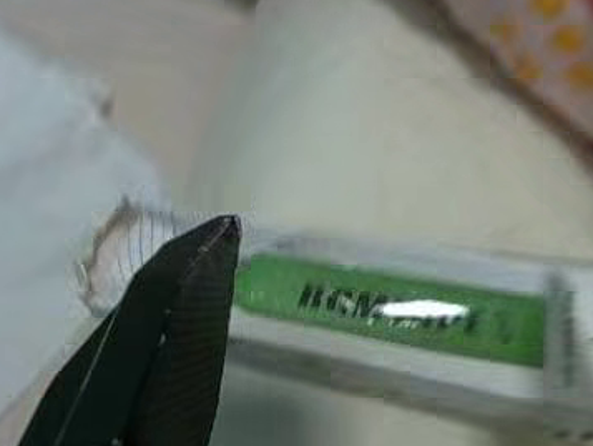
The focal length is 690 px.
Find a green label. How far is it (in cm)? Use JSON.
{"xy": [429, 315], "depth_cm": 15.0}
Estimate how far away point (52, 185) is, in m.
0.200
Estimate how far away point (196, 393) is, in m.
0.088
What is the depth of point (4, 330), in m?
0.184
